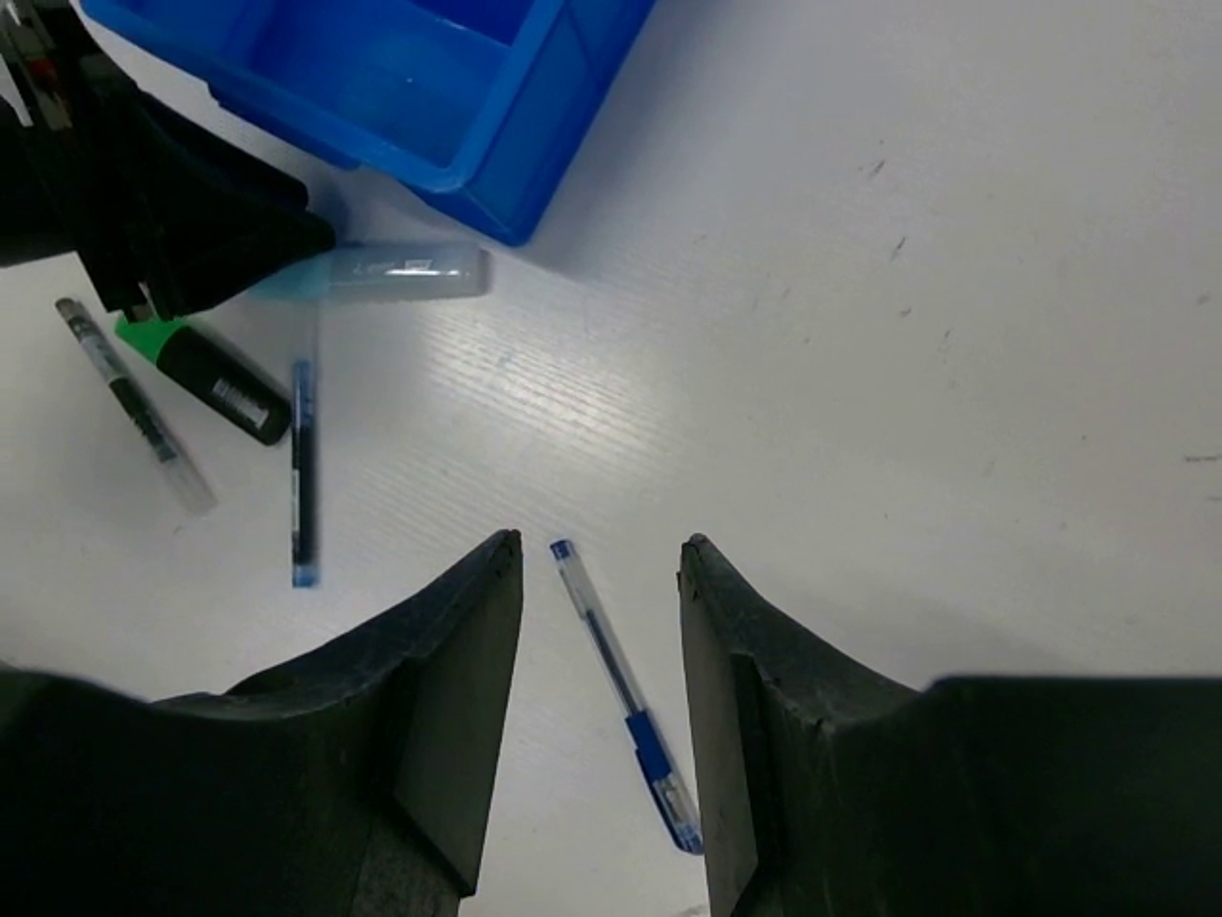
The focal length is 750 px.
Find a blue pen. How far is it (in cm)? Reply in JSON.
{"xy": [627, 694], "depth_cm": 33.7}
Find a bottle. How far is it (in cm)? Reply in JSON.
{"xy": [392, 274], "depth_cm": 36.8}
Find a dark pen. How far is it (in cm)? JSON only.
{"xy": [302, 469], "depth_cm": 37.2}
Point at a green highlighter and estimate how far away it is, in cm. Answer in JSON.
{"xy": [201, 373], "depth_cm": 37.0}
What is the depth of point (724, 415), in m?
0.336
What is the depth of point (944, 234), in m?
0.322
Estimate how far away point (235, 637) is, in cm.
37.7
